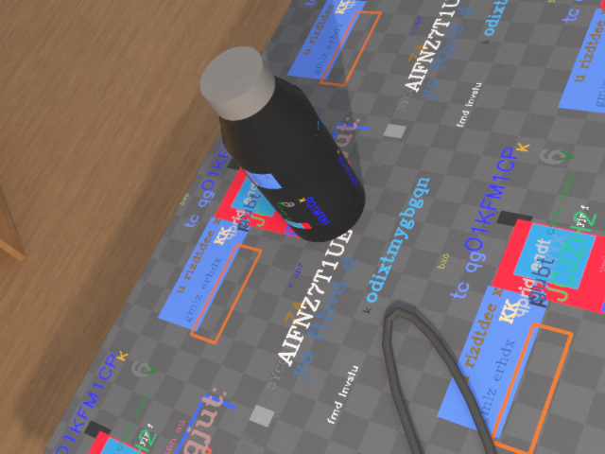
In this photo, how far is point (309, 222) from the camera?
16.04 inches

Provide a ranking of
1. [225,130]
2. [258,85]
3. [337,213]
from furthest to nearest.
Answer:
[337,213] > [225,130] > [258,85]

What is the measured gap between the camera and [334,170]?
1.283 ft

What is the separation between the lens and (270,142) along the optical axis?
0.358 meters

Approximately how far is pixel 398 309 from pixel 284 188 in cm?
7.8

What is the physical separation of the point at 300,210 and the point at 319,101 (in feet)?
0.331

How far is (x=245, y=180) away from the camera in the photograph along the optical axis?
0.467m

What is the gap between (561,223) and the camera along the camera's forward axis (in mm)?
375

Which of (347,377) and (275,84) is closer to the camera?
(275,84)

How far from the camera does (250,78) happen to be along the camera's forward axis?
0.342m

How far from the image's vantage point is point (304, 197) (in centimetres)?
38.9

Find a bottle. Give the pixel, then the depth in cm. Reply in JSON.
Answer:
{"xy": [283, 146], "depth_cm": 36.0}

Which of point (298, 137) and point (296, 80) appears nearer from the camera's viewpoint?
point (298, 137)

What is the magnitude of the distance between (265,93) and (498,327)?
0.477 feet

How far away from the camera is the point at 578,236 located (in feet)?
1.209

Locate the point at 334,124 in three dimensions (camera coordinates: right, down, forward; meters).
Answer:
(0.018, -0.058, 0.461)

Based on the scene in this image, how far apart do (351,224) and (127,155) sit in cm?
140.7

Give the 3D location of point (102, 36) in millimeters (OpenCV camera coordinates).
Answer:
(-494, -471, 2015)
